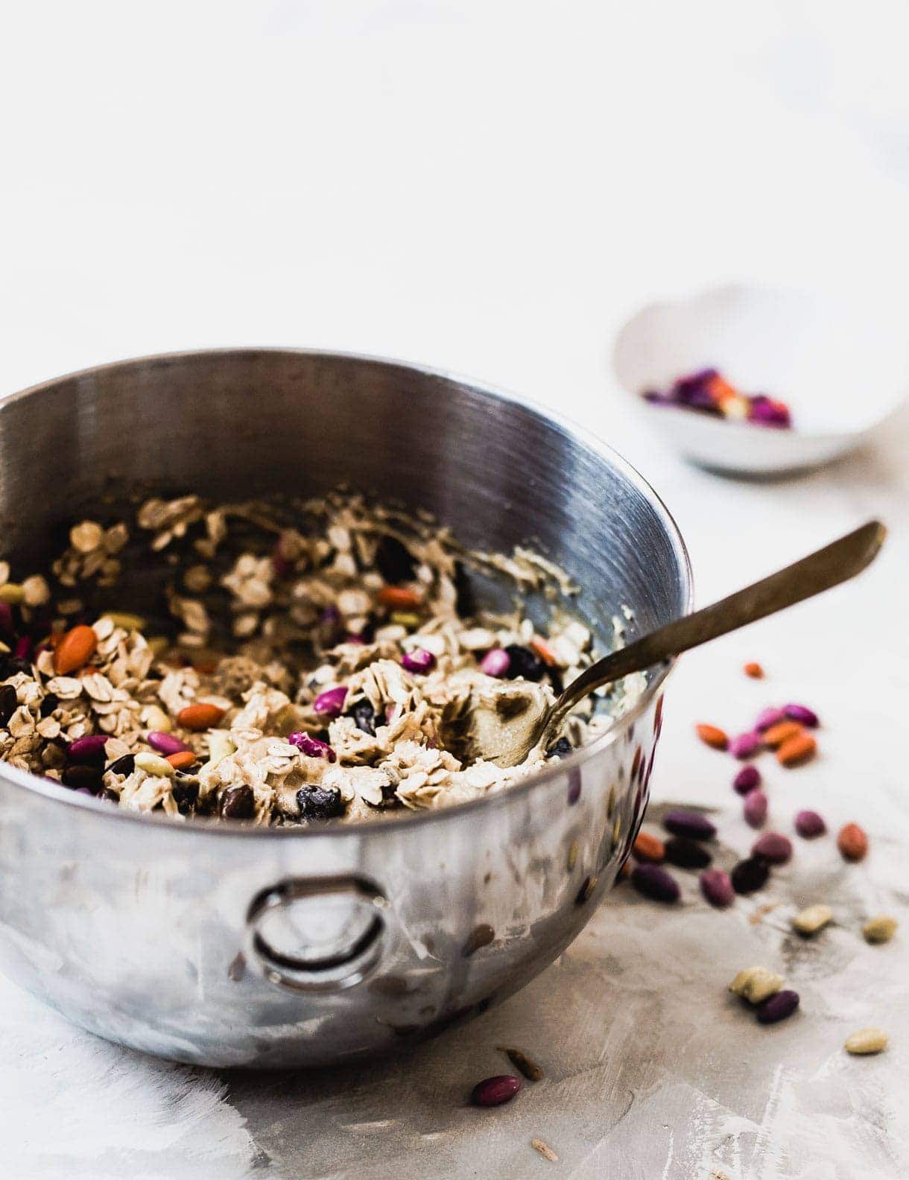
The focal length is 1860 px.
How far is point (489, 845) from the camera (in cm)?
50.4
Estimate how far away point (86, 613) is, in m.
0.713
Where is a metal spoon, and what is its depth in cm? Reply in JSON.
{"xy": [698, 634], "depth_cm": 55.0}
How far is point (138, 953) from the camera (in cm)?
50.7
